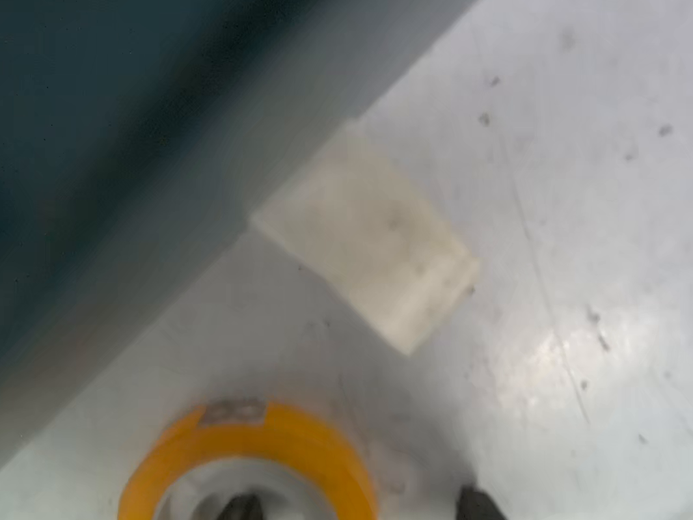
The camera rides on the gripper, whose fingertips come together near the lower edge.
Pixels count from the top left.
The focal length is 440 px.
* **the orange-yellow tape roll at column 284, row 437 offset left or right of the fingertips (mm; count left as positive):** 11
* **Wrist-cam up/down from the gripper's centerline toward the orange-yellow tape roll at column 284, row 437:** up
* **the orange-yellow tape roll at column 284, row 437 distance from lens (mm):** 83
